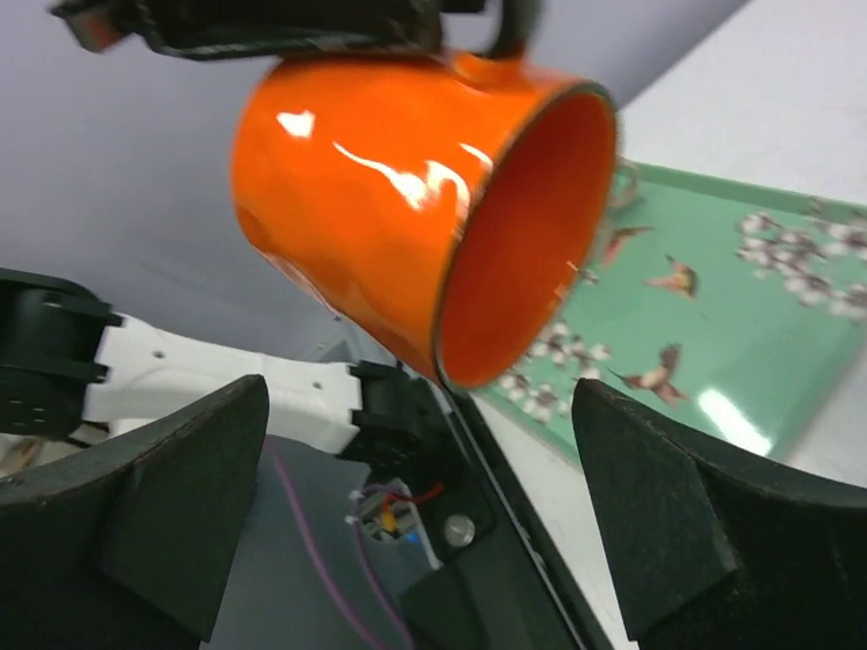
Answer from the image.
If the robot picked up the flowered tray at column 718, row 308, it would carry it to the orange mug by moving it to the left in the frame.
the on-screen vertical direction for getting the orange mug to the flowered tray at column 718, row 308 is down
the flowered tray at column 718, row 308 is the destination; in depth from the camera, the orange mug goes farther
